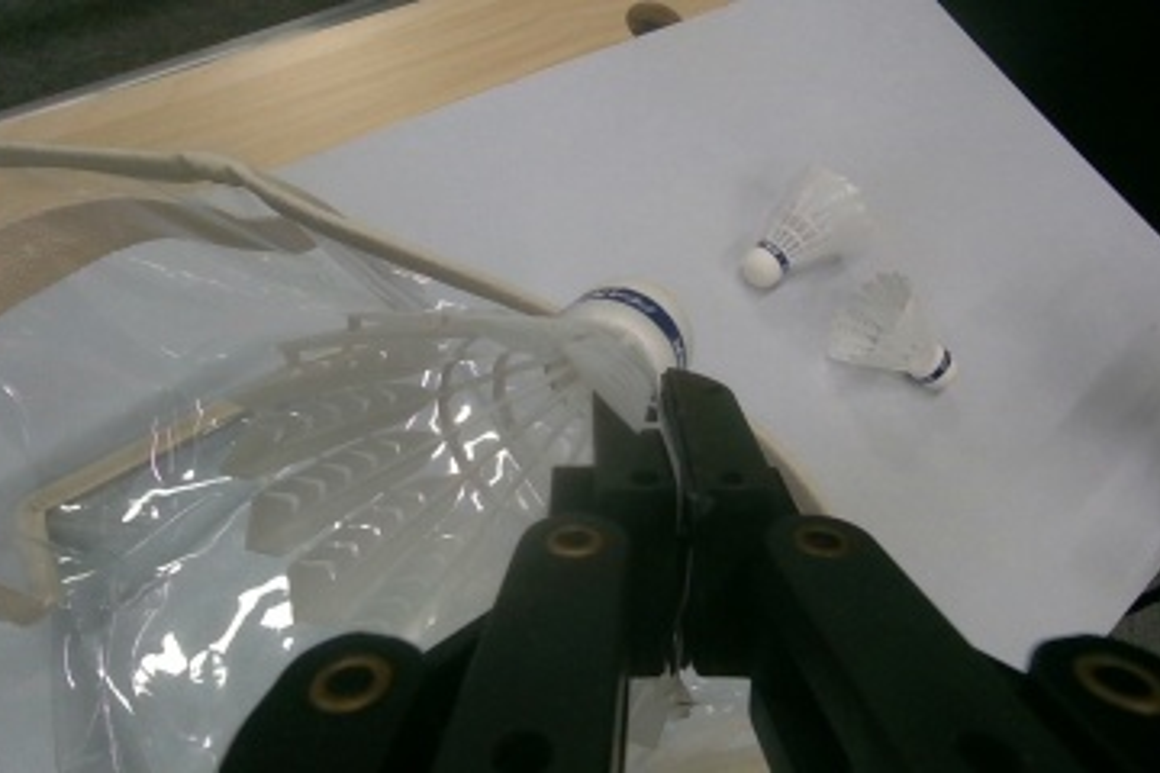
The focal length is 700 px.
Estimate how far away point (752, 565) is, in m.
0.08
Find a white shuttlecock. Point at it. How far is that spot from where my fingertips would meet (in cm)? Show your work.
Where the fingertips would meet: pixel (647, 432), depth ≈ 11.4 cm
White shuttlecock: pixel (884, 339), depth ≈ 41.0 cm
Forward = object depth − fingertip depth = 41.0 − 11.4 = 29.6 cm
Right of the fingertips ≈ 16.5 cm
Down from the fingertips ≈ -3.5 cm
Distance = √(forward² + right² + down²) = √(29.6² + 16.5² + (-3.5)²) = 34.1 cm
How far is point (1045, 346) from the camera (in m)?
0.49
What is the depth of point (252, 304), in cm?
36.0
